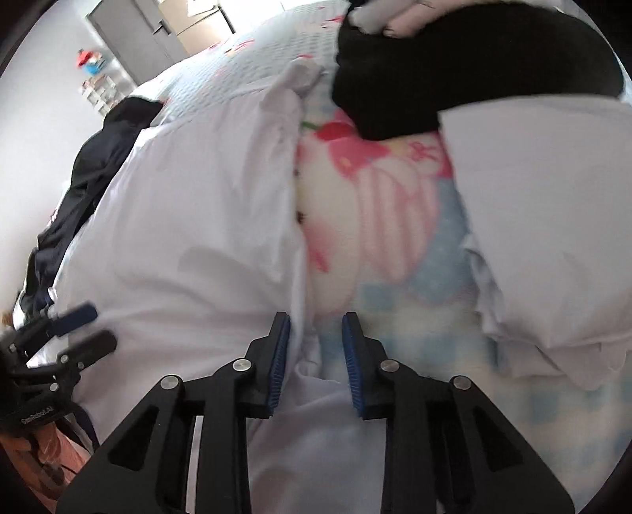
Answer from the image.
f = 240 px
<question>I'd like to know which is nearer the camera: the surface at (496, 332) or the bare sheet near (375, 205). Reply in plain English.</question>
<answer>The surface at (496, 332) is closer to the camera.</answer>
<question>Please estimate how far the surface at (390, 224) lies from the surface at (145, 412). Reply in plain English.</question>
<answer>Just about 13.2 centimetres.</answer>
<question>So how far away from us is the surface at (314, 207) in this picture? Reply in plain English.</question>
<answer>About 14.3 centimetres from the camera.</answer>
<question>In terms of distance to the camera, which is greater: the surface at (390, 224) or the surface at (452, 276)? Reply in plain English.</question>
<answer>It would be the surface at (390, 224).</answer>
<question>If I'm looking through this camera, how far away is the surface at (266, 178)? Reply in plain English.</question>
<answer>Roughly 16.2 centimetres.</answer>
